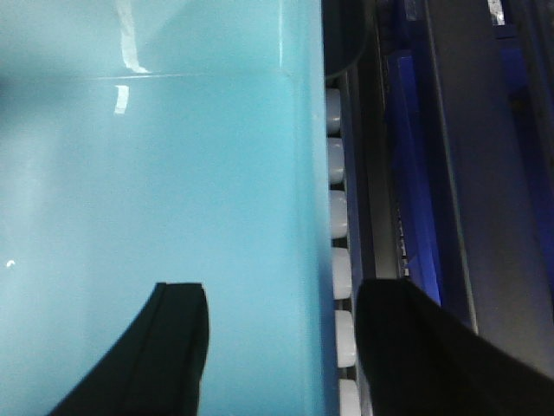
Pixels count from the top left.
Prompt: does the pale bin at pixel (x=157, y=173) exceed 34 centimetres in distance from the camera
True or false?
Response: false

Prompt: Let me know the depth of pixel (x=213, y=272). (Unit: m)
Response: 0.208 metres

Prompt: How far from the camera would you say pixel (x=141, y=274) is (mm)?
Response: 207 millimetres

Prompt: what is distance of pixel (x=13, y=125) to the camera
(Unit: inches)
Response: 9.5 inches

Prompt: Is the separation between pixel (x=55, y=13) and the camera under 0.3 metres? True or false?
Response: true

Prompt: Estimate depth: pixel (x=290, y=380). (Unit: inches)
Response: 8.5 inches

